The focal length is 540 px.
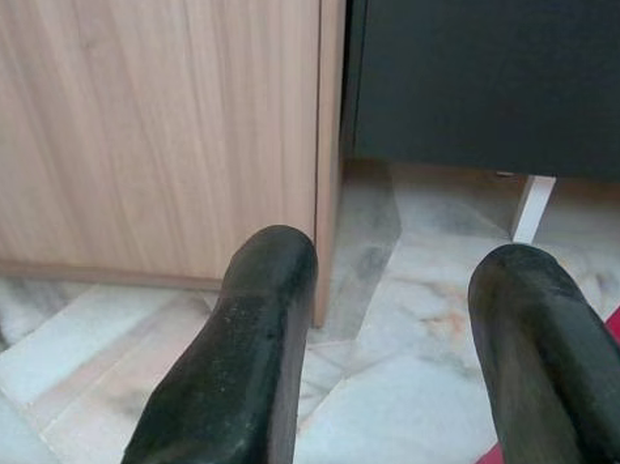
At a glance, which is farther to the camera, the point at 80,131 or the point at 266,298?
the point at 80,131

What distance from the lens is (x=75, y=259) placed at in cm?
81.5

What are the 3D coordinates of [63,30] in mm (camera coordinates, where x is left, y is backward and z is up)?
(256, -588, 211)

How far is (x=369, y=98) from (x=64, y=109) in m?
0.39

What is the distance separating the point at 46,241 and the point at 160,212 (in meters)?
0.19

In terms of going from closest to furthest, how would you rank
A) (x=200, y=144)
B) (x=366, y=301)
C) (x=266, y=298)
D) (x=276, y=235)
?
(x=266, y=298) < (x=276, y=235) < (x=200, y=144) < (x=366, y=301)

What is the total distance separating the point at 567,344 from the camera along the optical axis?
67mm

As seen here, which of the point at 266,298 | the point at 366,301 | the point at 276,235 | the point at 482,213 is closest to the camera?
the point at 266,298

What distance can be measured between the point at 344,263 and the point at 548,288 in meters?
0.89

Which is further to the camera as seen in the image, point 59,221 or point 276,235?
point 59,221

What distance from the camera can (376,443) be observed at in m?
0.71

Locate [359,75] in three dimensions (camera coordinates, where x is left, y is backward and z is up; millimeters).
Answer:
(-70, -747, 220)

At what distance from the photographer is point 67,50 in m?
0.60

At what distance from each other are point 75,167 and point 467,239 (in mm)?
686

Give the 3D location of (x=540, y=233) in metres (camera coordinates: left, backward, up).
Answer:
(-0.475, -1.062, -0.002)

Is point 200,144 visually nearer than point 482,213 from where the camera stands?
Yes

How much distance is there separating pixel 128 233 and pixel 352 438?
41.6 cm

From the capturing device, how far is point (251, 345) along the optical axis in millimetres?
67

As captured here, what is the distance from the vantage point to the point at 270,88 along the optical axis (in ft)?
1.97

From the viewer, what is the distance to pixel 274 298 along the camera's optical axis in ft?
0.26

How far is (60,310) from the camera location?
870mm

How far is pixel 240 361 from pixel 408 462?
0.70 m

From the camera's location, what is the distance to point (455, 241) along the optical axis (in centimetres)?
101.9
